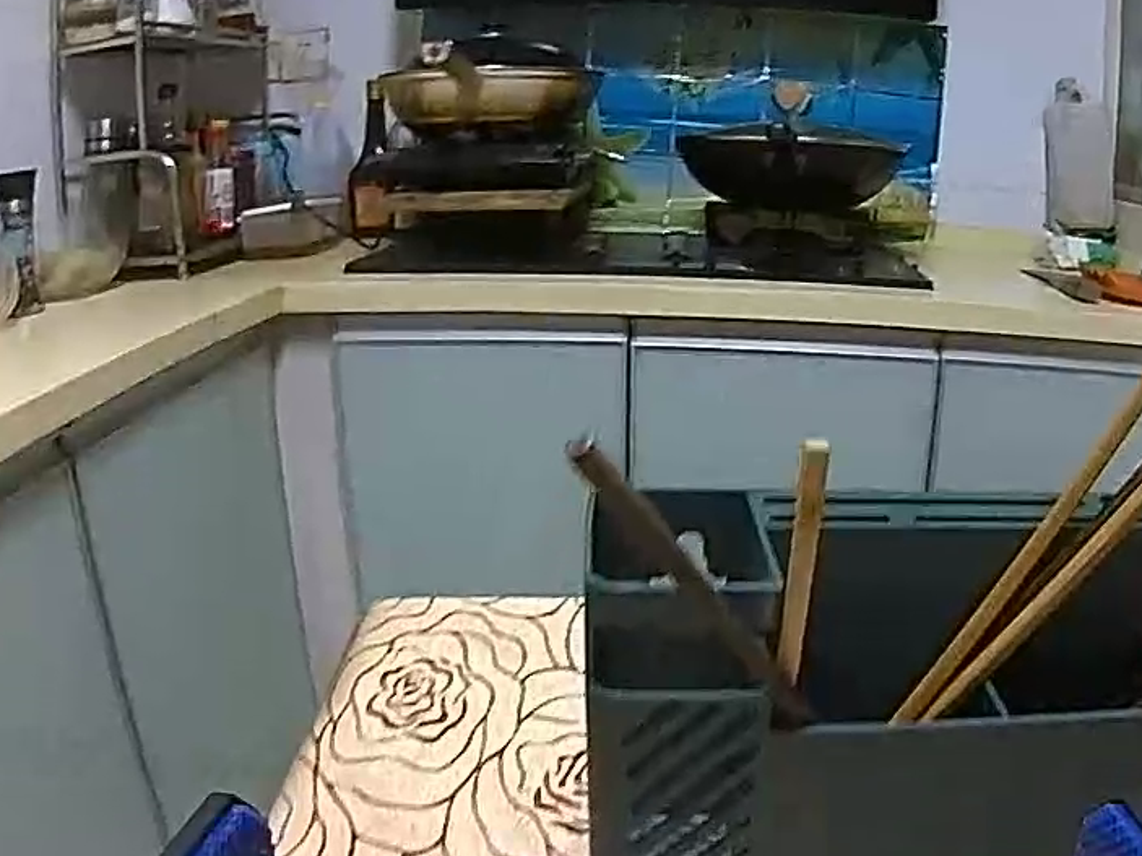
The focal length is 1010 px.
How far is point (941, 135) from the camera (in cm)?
155.0
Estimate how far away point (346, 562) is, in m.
1.282
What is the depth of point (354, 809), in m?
0.428
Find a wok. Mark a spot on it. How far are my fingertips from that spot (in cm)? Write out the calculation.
Where the fingertips would meet: pixel (665, 792), depth ≈ 13.1 cm
Wok: pixel (782, 168), depth ≈ 120.2 cm
Ahead = object depth − fingertip depth = 120.2 − 13.1 = 107.1 cm
Right of the fingertips ≈ 14.5 cm
Down from the fingertips ≈ -49.2 cm
Straight-line distance = √(ahead² + right² + down²) = √(107.1² + 14.5² + (-49.2)²) = 118.7 cm
